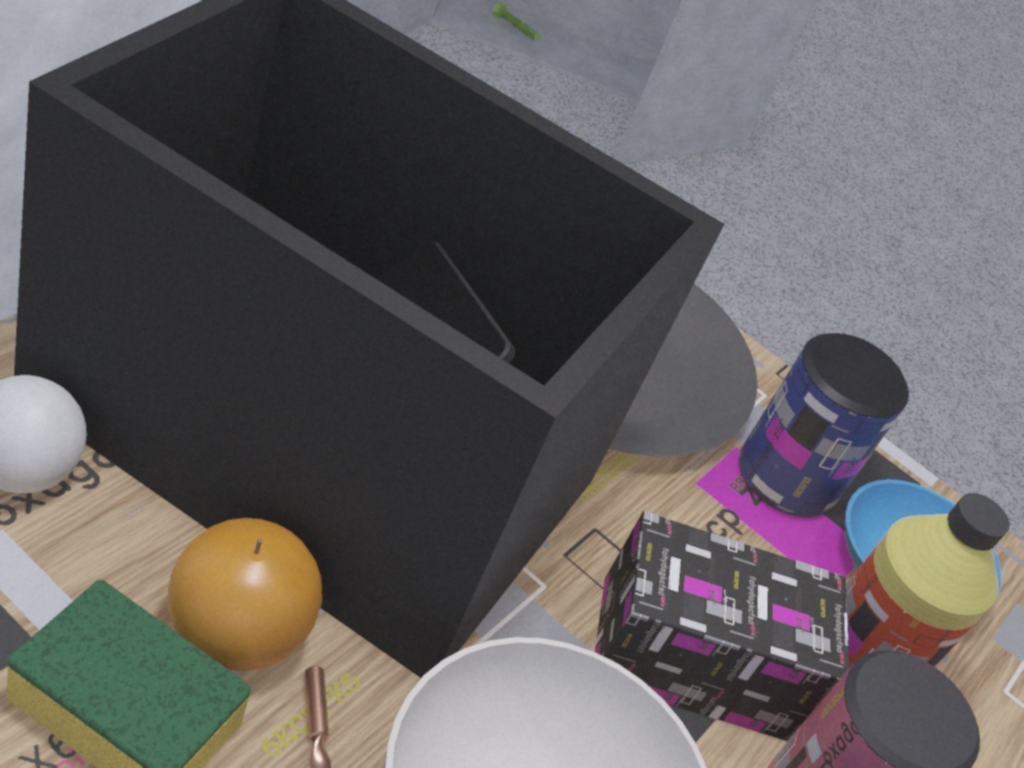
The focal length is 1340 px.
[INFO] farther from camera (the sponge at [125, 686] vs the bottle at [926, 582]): bottle
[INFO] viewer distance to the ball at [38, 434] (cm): 70.1
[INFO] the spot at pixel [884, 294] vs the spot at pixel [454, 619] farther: spot at pixel [884, 294]
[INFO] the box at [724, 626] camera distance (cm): 72.9
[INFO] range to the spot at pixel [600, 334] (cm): 63.0
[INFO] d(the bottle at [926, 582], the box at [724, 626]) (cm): 11.5
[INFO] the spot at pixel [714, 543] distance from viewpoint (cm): 77.0
